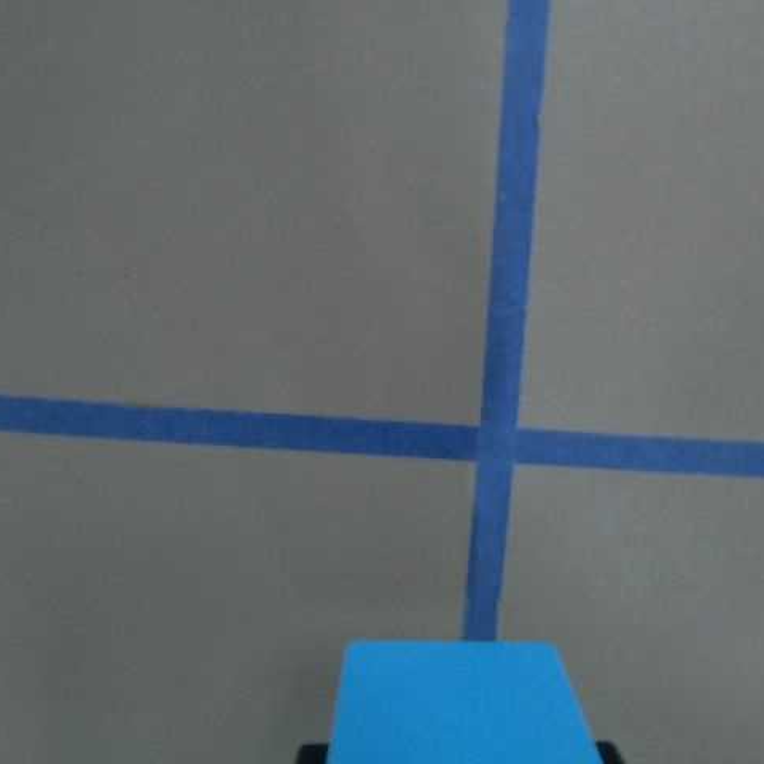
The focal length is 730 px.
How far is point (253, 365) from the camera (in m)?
0.193
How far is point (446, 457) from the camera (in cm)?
19.8
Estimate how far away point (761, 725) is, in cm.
21.4
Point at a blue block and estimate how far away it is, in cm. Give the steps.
Position in the image: (417, 701)
Edges: (338, 702), (576, 702)
Span in pixels = 576 - 338 = 238 px
Physical span ~ 4.7 cm
Depth = focal length * physical span / span in pixels = 730 * 4.7 / 238 = 14.4 cm
